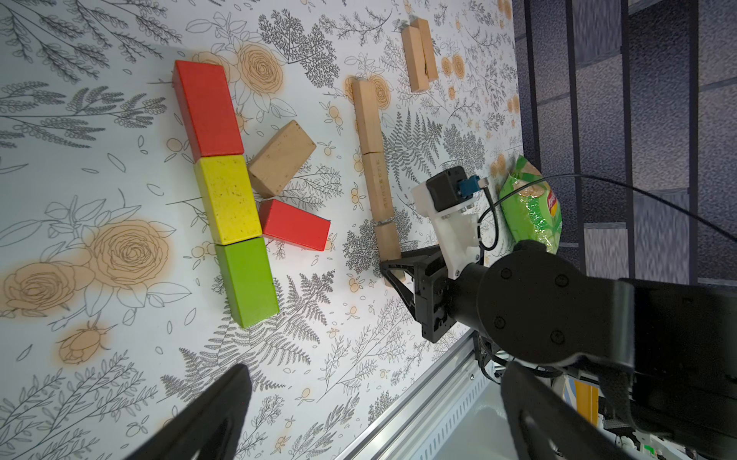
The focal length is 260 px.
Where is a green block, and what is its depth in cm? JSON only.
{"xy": [242, 257], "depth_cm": 19.4}
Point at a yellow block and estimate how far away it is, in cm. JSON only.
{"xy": [221, 173], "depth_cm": 18.5}
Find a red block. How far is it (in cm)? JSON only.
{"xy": [200, 83], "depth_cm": 17.8}
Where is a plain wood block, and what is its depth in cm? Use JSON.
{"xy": [285, 154], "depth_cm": 21.7}
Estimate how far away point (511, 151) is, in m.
0.600
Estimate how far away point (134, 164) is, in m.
0.177
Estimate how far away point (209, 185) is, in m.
0.181
